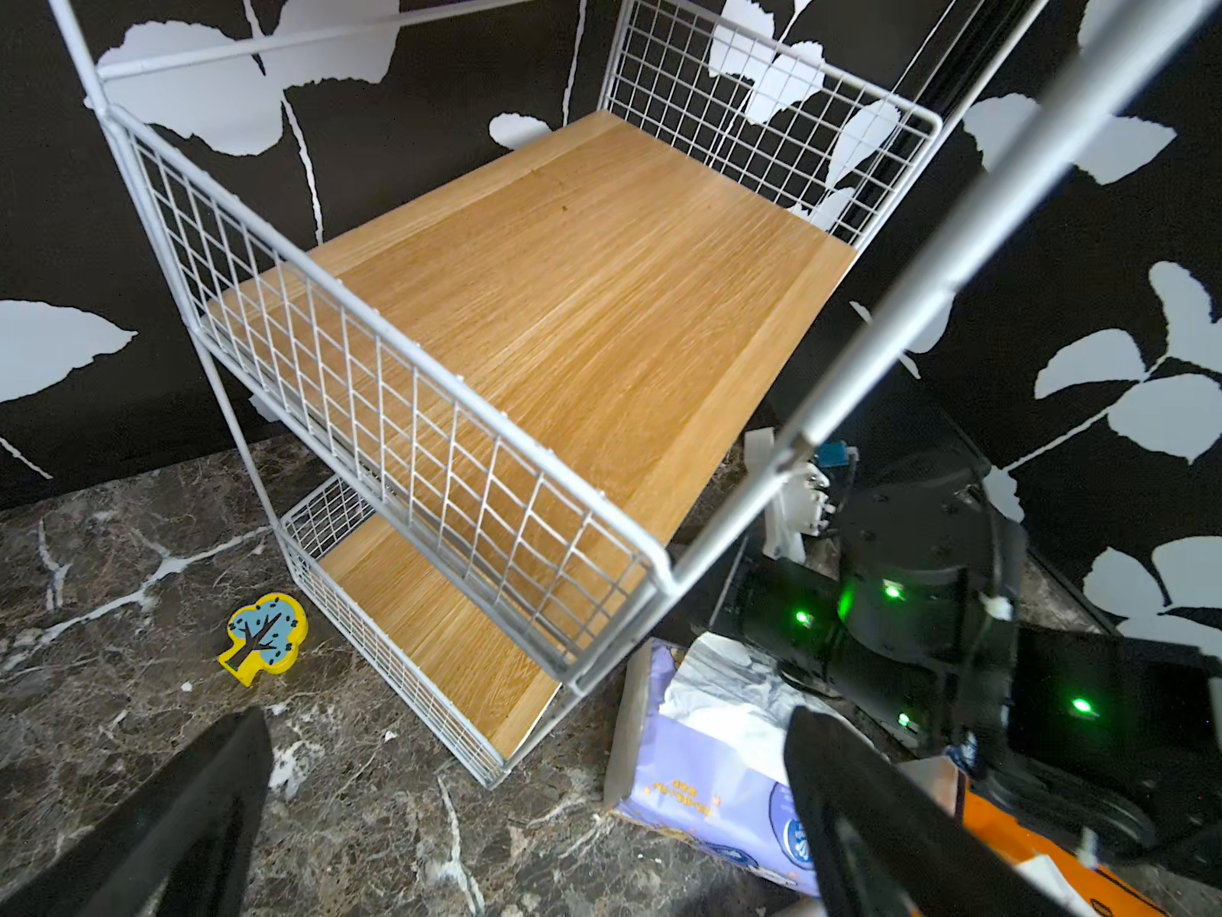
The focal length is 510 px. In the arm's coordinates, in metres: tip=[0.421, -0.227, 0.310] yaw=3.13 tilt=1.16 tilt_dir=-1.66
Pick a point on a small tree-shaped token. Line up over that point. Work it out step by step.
Small tree-shaped token: pixel (267, 628)
Going straight down, the gripper lands at: (448, 845)
Error right in the image ~ -0.136 m
Error up in the image ~ 0.110 m
Image right, in the arm's axes = (cos(yaw), sin(yaw)) = (cos(3.13), sin(3.13)) = (-1.000, 0.012)
Image up, in the arm's axes = (-sin(yaw), cos(yaw)) = (-0.012, -1.000)
Move = error right * image right + error up * image up = -0.136 * (-1.000, 0.012) + 0.110 * (-0.012, -1.000) = (0.135, -0.112) m
Goal = tip + move = (0.421, -0.227) + (0.135, -0.112) = (0.556, -0.339) m
Length of the move = sqrt(0.135**2 + (-0.112)**2) = 0.175 m
Lined up before moving (within 0.02 m)? 0.175 >= 0.02, so no
